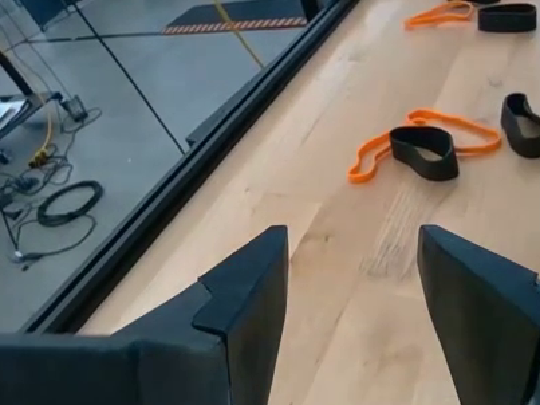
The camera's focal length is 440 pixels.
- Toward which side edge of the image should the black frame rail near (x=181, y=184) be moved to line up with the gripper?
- right
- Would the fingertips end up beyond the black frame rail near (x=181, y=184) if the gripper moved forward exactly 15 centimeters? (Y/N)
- N
